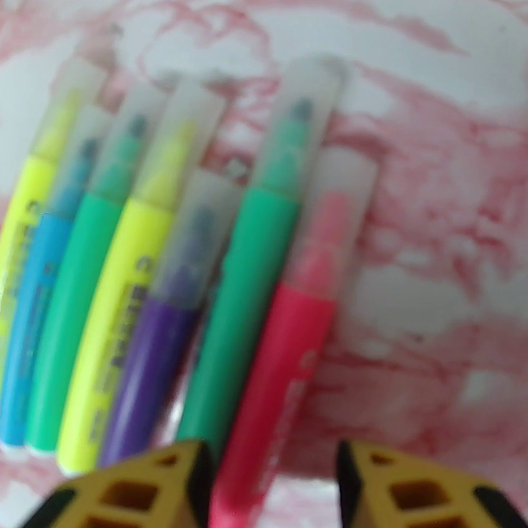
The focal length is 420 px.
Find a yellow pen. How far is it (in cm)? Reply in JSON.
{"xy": [193, 114], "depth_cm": 10.9}
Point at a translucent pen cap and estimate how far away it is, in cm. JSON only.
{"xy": [344, 176], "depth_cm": 10.0}
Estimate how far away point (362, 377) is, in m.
0.107
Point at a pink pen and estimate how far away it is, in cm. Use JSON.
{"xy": [306, 295], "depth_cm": 9.9}
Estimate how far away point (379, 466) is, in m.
0.073
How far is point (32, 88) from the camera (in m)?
0.133
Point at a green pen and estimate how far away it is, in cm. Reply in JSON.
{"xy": [312, 85], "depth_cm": 10.8}
